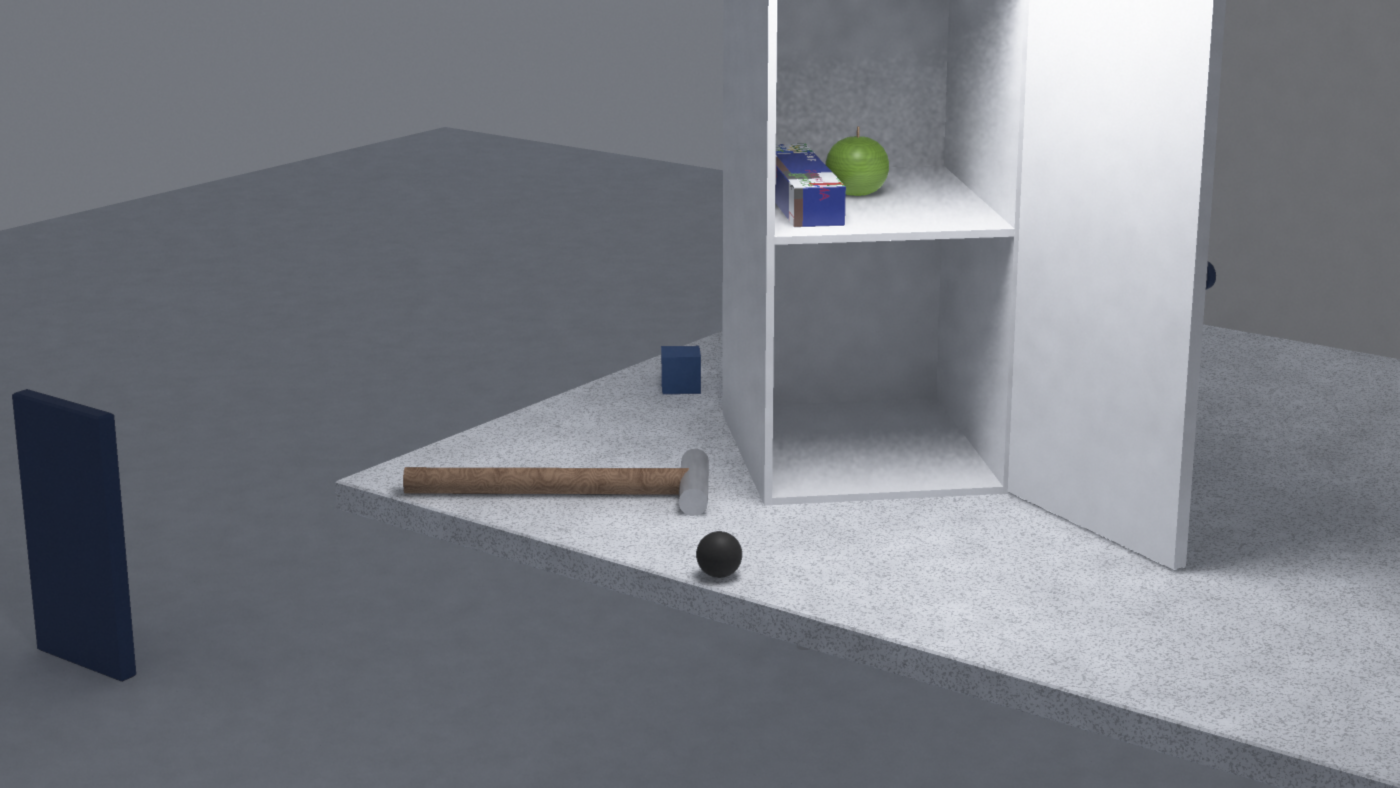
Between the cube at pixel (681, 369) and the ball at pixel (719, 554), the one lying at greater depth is the cube.
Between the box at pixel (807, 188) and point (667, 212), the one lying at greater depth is point (667, 212).
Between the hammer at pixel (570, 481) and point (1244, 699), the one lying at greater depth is the hammer at pixel (570, 481).
